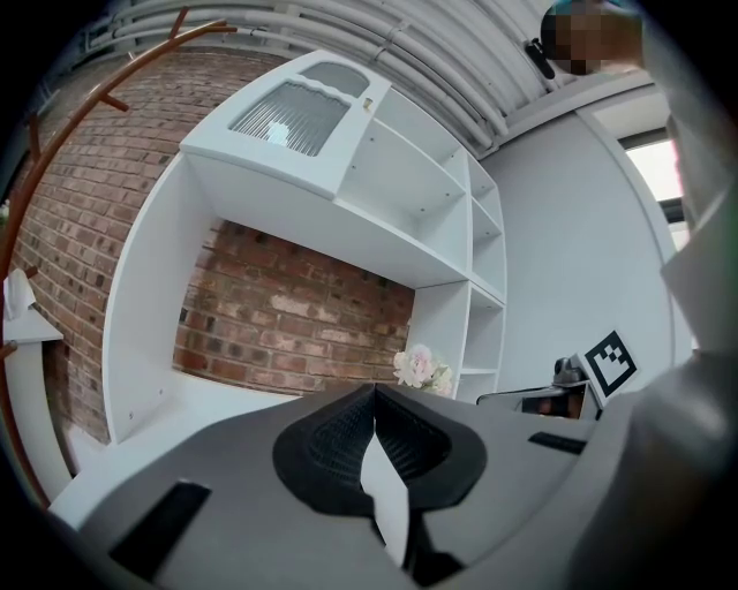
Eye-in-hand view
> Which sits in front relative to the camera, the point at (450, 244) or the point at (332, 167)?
The point at (332, 167)
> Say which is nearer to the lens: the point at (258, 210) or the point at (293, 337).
The point at (258, 210)
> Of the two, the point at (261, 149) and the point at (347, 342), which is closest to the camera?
The point at (261, 149)
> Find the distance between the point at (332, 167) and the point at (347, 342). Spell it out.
Twenty-one inches
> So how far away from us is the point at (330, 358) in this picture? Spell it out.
Twenty-two inches
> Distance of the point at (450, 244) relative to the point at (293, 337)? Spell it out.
Twenty-three inches
